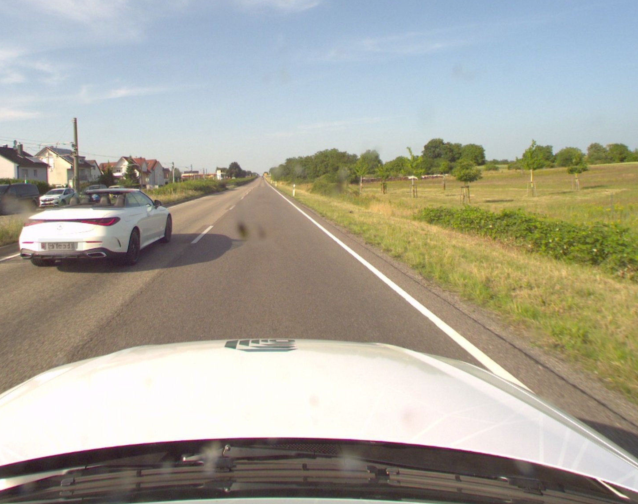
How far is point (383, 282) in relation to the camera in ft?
22.0

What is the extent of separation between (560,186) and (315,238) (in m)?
56.0

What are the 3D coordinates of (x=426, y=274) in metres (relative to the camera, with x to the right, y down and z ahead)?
(1.65, 0.31, 7.39)

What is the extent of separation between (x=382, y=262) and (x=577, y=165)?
171 feet

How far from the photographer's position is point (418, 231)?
42.9 feet

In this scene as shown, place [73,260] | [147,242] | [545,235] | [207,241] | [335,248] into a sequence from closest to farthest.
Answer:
[73,260]
[147,242]
[335,248]
[207,241]
[545,235]

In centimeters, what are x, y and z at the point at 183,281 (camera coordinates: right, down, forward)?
(-209, 44, 647)

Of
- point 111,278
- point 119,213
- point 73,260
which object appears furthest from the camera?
point 119,213

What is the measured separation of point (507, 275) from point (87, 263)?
621 cm

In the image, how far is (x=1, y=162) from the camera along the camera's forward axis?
63.2 m

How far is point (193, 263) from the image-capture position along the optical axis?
7812mm

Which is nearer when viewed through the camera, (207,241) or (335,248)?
(335,248)

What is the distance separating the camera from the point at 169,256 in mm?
8601

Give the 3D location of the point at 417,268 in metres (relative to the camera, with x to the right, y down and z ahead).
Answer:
(1.65, 0.23, 7.95)

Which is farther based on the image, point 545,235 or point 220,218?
point 220,218

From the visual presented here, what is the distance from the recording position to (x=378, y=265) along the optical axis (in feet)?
26.0

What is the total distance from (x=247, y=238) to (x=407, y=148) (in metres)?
36.3

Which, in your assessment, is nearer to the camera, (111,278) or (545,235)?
(111,278)

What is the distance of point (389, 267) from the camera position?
25.5ft

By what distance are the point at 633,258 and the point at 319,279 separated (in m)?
5.76

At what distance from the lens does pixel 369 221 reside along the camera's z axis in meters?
15.4

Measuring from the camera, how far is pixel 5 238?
917 centimetres

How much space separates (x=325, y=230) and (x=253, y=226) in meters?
2.55
